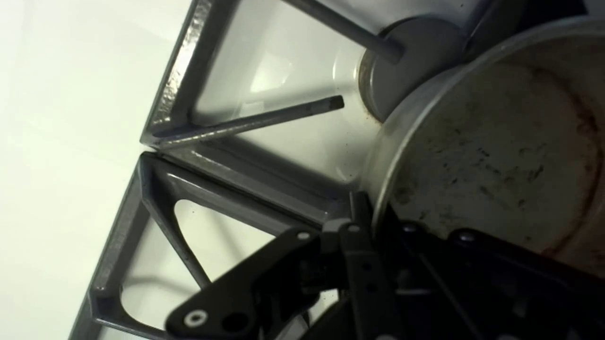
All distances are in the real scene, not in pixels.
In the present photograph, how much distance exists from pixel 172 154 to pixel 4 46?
0.106m

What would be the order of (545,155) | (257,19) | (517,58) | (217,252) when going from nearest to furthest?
(517,58) < (545,155) < (257,19) < (217,252)

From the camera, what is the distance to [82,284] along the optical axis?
0.262 m

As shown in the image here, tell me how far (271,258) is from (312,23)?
0.517 ft

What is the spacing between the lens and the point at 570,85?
6.53 inches

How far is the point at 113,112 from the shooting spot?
0.695 feet

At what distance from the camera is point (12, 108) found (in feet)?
0.679

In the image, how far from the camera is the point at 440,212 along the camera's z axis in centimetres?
18.8

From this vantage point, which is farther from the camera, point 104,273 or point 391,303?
point 104,273

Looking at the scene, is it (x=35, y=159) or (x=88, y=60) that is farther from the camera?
(x=35, y=159)

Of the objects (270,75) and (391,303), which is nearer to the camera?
(391,303)

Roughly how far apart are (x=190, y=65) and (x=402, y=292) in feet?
0.557

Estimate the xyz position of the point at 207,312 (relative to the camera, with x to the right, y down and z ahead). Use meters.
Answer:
(-0.024, 0.035, 0.087)

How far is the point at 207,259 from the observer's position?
277 mm

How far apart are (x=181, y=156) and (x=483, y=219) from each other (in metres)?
0.179

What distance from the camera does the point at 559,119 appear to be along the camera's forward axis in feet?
0.567

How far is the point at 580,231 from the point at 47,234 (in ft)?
1.101

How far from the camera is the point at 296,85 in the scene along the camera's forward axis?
8.90 inches

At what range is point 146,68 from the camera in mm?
203

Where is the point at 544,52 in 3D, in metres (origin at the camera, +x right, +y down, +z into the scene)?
(0.105, -0.053, 0.152)

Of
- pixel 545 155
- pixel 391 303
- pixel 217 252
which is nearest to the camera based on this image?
pixel 391 303

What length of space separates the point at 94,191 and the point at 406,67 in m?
0.214

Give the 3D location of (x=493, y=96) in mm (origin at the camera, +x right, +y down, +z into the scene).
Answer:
(90, -36, 165)
